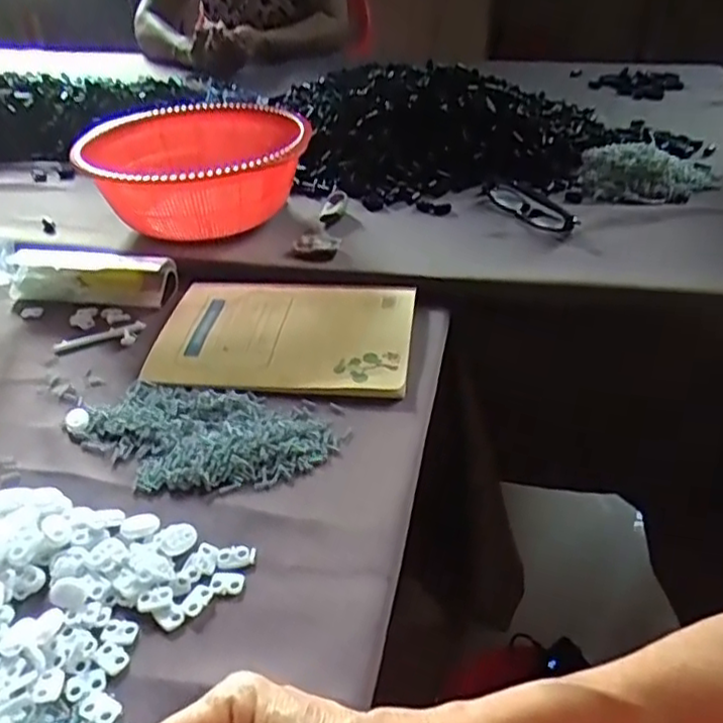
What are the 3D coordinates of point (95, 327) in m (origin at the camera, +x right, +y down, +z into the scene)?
(-0.239, -0.030, 0.622)

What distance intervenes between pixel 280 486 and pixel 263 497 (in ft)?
0.045

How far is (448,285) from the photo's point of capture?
2.045 ft

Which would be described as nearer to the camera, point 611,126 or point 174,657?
point 174,657

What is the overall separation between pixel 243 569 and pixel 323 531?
0.173ft

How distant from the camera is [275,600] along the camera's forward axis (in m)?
0.378

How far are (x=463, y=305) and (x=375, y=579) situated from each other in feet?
0.964

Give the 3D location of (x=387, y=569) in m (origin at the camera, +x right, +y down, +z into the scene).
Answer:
(0.015, 0.118, 0.394)

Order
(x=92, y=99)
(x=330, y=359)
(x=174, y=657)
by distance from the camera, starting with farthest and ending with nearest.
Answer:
(x=92, y=99)
(x=330, y=359)
(x=174, y=657)

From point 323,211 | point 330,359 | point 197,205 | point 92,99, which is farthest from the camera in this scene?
point 92,99

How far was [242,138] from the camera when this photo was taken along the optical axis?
801mm

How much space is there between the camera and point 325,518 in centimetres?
42.5

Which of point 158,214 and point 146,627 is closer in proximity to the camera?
point 146,627

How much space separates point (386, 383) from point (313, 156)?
427 mm

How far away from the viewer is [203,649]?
0.354m

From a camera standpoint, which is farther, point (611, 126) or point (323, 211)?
point (611, 126)

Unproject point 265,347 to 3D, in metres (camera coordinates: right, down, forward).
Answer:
(-0.078, -0.011, 0.563)

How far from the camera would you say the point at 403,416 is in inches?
19.64

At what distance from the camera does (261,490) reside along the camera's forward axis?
44.6 cm

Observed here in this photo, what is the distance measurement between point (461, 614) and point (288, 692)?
66.5 centimetres

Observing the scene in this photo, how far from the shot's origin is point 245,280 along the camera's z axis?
667 mm

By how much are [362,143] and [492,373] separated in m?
0.357

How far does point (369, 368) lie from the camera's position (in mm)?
535
